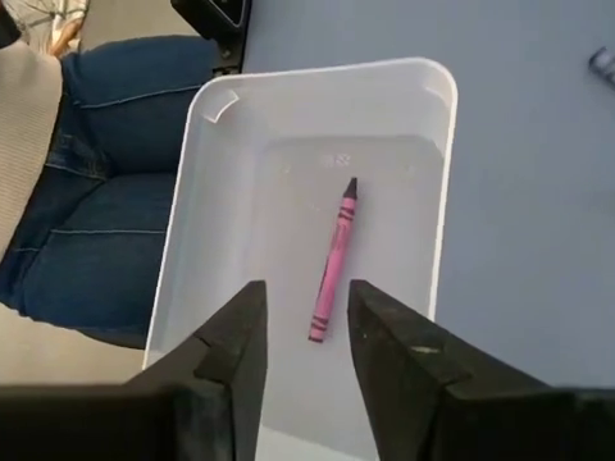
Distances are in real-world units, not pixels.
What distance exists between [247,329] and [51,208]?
1.497 feet

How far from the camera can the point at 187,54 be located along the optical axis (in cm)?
44.9

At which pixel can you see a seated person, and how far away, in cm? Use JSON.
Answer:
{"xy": [55, 219], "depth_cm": 44.2}

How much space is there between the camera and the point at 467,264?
0.209 metres

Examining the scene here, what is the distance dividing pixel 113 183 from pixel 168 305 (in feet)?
1.036

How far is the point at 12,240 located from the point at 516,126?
19.03 inches

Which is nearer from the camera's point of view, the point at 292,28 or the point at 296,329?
the point at 296,329

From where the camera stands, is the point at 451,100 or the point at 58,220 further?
the point at 58,220

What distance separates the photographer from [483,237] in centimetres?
20.8

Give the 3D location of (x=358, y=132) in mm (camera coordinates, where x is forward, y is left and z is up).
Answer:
(232, -27, 54)

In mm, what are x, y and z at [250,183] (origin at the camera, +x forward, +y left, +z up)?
(252, 35, 29)

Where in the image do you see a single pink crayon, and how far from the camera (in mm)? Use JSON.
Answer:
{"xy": [331, 261], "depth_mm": 225}

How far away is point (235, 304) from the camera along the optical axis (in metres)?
0.086

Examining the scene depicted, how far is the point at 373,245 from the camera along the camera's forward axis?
8.84 inches

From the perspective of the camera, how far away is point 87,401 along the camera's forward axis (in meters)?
0.034

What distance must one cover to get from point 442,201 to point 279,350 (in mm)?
120

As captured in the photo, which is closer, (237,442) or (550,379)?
(237,442)

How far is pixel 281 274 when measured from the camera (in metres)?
0.241

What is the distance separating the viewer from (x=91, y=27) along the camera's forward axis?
130.3cm
